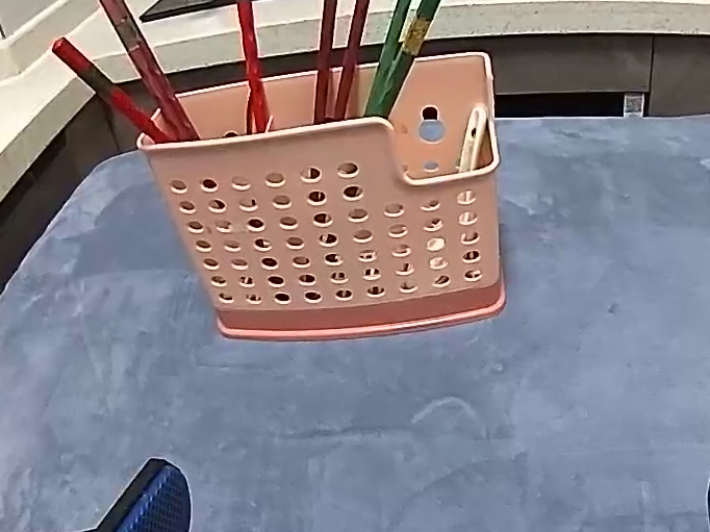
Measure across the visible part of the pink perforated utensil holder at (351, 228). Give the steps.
Physical size ≈ 15.8 cm
Edges: (311, 72), (343, 336)
Apparent size = √((343 − 311)² + (336 − 72)²) = 266 px
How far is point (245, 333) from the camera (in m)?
0.398
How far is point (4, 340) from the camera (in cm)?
41.5
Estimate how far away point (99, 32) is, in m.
0.764
